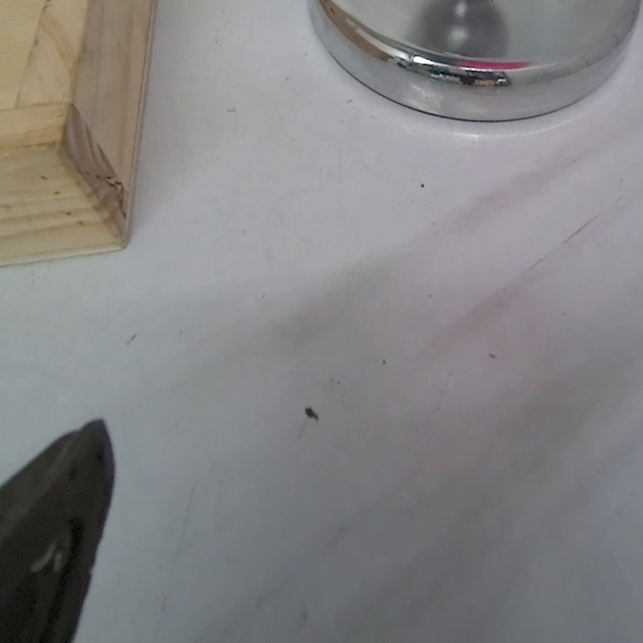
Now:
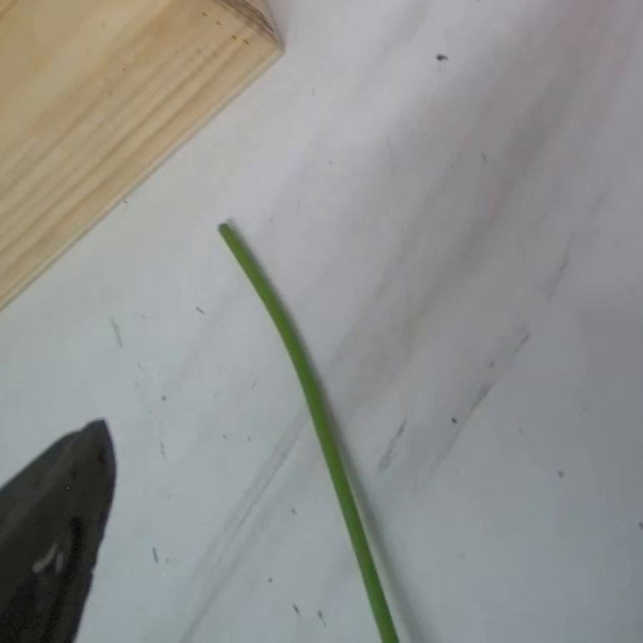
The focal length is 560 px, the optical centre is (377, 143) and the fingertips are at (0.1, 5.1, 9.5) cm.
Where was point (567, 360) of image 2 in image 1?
out of view
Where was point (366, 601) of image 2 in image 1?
out of view
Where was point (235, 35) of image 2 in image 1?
[71, 212]
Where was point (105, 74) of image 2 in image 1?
out of view
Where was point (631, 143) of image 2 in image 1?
out of view
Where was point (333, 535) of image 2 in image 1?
out of view
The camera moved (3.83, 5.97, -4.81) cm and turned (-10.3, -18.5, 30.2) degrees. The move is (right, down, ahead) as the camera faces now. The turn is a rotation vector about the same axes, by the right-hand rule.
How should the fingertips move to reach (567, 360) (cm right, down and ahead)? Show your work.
Match in image 1: out of view, so can't triangulate
Depth ≈ 15.4 cm
Right of the camera ≈ 5.2 cm
Down from the camera ≈ 5.6 cm
From the fingertips = (right, down, depth) − fingertips = (5.2, 5.6, 15.4) − (0.1, 5.1, 9.5) = (5.1, 0.5, 5.9) cm
If I closed now, would that point be between the fingertips? no
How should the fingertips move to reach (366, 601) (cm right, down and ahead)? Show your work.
Match in image 1: out of view, so can't triangulate
Depth ≈ 16.1 cm
Right of the camera ≈ -0.3 cm
Down from the camera ≈ 12.3 cm
From the fingertips = (right, down, depth) − fingertips = (-0.3, 12.3, 16.1) − (0.1, 5.1, 9.5) = (-0.4, 7.2, 6.6) cm
If I closed now, would that point be between the fingertips? no
